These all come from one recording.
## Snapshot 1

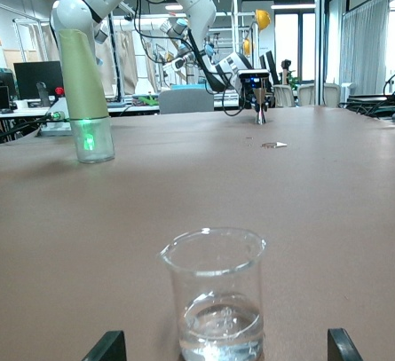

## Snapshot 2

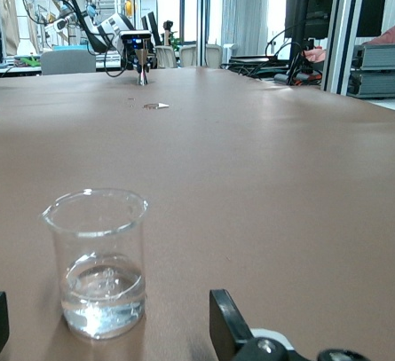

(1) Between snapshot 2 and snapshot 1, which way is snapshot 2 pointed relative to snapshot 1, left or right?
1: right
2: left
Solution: 1: right
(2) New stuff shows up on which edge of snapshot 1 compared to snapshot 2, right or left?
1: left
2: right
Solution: 1: left
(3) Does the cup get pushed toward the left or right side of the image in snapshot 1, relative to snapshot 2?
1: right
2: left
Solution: 1: right
